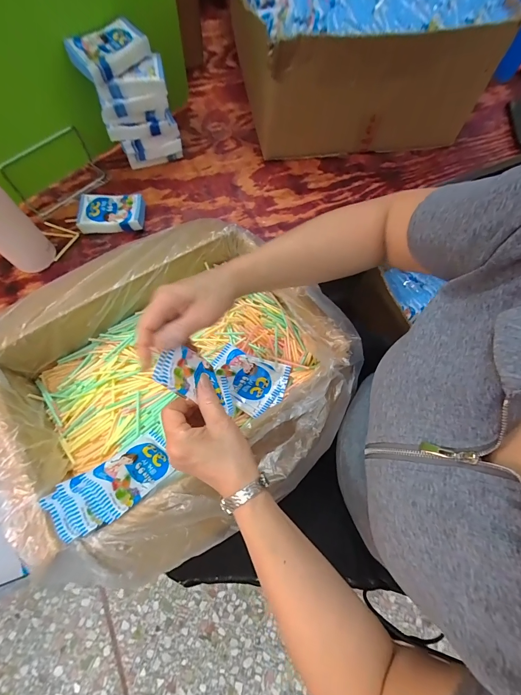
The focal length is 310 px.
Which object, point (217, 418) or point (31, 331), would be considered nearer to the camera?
point (217, 418)

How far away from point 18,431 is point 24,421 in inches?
0.70

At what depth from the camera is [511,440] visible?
0.190 metres

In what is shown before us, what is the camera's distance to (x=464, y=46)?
50.2 centimetres

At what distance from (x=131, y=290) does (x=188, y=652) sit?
0.983m

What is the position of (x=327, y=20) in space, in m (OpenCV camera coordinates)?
(0.130, -0.631, 0.599)

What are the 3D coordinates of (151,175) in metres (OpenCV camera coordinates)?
(-0.221, -0.349, 0.629)

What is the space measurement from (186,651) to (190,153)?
1.250 metres

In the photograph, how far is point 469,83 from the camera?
0.560 meters

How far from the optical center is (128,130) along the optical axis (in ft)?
1.816

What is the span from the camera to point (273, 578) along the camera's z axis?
0.874 feet

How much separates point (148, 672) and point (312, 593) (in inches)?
36.35

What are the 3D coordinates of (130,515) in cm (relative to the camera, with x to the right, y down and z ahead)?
(-14.2, 18.2, 33.7)

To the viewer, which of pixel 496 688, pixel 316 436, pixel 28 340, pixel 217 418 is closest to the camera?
pixel 496 688

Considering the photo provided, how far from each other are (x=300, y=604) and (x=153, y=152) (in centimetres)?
73.3

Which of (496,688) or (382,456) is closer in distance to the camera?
(496,688)

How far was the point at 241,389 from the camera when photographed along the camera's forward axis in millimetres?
445

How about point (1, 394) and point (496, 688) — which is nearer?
point (496, 688)

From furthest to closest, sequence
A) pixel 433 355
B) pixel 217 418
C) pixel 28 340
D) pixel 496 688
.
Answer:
pixel 28 340 > pixel 217 418 > pixel 433 355 > pixel 496 688

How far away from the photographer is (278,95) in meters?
0.566

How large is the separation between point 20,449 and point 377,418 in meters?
0.394

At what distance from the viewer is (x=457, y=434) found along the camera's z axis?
0.727 ft

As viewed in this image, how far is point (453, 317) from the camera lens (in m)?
0.251
